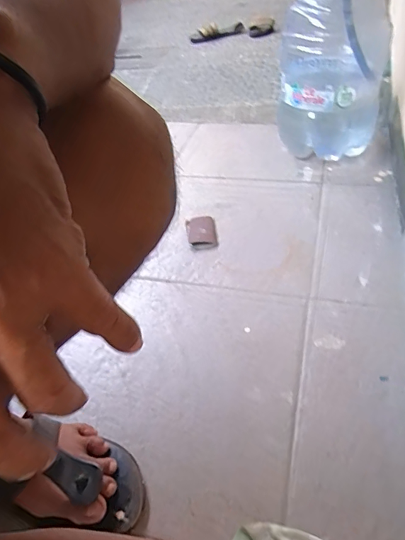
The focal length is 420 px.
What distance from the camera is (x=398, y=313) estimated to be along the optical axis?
25.07 inches

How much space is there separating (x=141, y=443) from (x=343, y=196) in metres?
0.706

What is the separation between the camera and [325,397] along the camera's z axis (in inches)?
22.17

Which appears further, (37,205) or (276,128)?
(276,128)

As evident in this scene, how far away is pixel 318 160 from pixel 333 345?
583 mm

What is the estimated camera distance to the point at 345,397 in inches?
22.07

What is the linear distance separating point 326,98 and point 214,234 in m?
0.413

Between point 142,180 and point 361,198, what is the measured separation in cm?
78.4

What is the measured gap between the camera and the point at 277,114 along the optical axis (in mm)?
1203

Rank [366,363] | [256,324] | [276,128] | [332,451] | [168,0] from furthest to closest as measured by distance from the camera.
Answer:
1. [168,0]
2. [276,128]
3. [256,324]
4. [366,363]
5. [332,451]

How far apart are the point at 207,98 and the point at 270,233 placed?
0.688 meters

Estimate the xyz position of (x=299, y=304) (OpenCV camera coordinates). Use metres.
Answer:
(0.162, 0.057, 0.690)

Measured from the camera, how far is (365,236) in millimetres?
826

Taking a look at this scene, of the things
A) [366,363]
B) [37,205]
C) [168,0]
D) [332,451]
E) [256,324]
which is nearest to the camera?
[37,205]

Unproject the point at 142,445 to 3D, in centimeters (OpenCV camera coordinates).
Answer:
(-7.5, 22.1, 52.4)

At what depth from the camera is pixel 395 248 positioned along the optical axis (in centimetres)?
75.6

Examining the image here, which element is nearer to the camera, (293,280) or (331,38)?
(293,280)

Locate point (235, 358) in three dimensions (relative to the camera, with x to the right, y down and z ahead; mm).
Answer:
(49, 130, 612)

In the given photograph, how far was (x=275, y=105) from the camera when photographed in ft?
4.023

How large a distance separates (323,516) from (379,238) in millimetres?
532

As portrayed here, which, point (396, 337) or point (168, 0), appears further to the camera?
point (168, 0)

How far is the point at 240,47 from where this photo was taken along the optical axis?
1503 millimetres

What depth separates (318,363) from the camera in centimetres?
60.3
